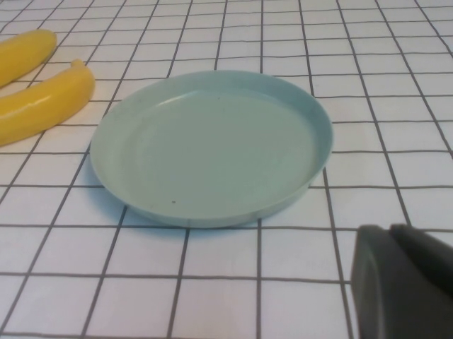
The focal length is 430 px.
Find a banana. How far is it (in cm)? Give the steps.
Pixel: (33, 109)
Edge pixels: (34, 85), (54, 125)
Size in pixels = sqrt((54 - 34)^2 + (125 - 85)^2) = 45 px
True size: about 4.0 cm
Distance from the camera = focal length * true size / size in pixels = 430 * 4.0 / 45 = 38.2 cm
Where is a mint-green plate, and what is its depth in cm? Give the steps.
Pixel: (214, 148)
Edge pixels: (90, 149), (330, 149)
Size in pixels = 330 - 90 = 240 px
True size: about 19.5 cm
Distance from the camera = focal length * true size / size in pixels = 430 * 19.5 / 240 = 34.9 cm
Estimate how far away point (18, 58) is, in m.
0.475
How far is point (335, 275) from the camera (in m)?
0.272
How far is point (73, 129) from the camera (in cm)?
41.0
